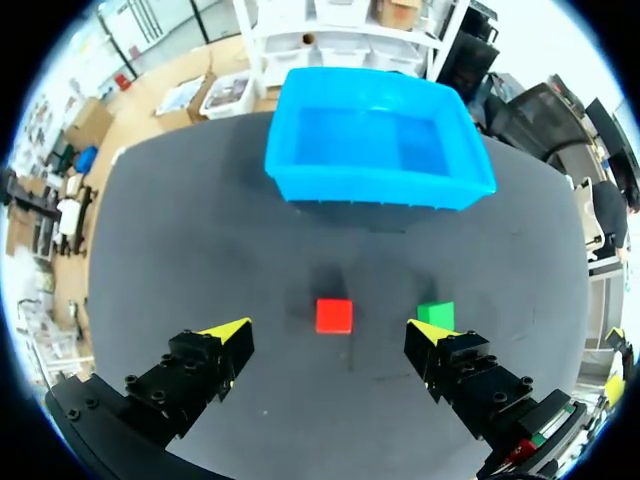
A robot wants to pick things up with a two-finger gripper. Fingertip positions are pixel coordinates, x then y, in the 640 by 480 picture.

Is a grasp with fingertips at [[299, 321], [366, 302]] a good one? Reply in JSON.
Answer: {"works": true}

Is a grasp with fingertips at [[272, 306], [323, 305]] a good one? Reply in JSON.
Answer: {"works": false, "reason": "finger_hits_object"}

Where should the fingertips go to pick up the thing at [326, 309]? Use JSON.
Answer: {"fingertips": [[307, 313], [359, 312]]}

